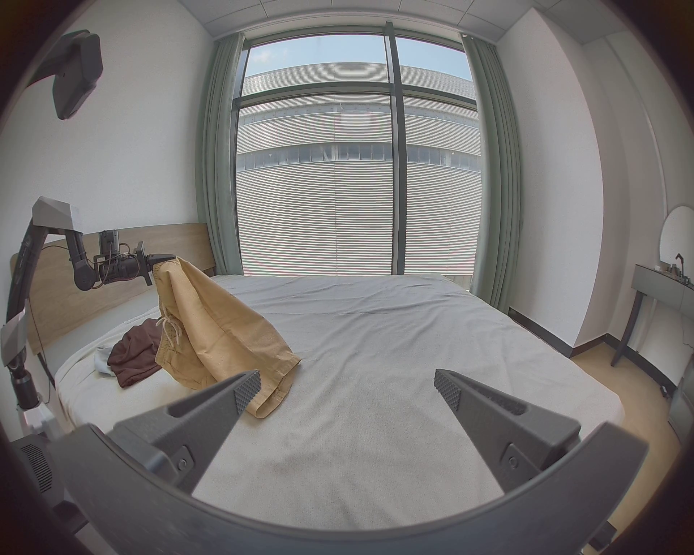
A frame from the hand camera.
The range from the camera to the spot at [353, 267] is 163.1 cm.
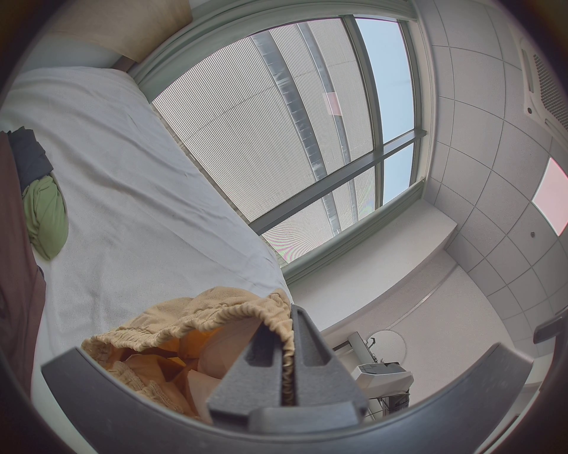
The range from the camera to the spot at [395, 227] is 207.4 cm.
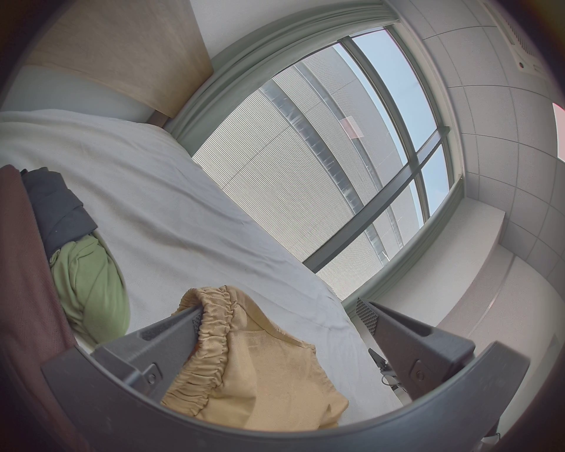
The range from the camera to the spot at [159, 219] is 29.0 cm.
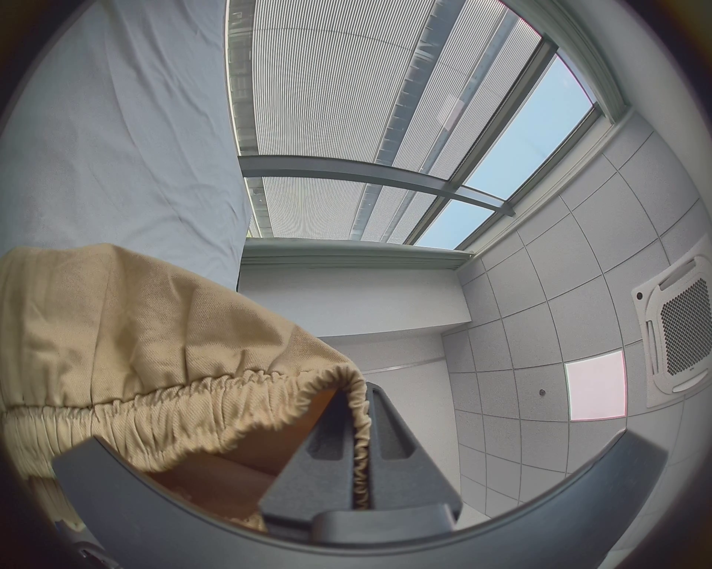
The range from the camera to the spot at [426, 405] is 258.3 cm.
